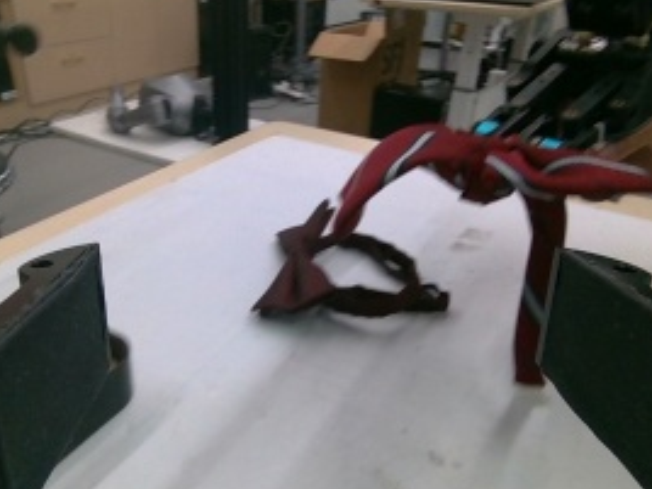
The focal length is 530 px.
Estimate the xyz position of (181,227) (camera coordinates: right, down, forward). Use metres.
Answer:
(-0.128, -0.015, 0.455)

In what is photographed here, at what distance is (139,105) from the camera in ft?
8.03

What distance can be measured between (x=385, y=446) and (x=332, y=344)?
0.263ft

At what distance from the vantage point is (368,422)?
0.936ft

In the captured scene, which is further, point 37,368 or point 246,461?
point 246,461

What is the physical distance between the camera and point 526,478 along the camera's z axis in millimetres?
265

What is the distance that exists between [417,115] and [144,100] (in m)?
1.26

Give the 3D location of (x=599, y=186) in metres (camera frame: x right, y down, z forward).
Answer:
(0.116, -0.025, 0.239)

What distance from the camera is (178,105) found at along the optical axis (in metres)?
2.37

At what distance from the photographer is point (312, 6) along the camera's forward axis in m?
3.63

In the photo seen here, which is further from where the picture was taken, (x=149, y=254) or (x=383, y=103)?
(x=383, y=103)

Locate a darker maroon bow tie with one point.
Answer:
(302,276)

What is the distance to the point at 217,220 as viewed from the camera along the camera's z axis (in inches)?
18.57

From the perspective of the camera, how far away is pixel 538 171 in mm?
252

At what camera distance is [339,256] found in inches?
16.95

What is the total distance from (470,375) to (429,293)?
69 millimetres

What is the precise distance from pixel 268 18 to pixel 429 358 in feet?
11.98

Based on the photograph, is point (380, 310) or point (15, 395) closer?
point (15, 395)
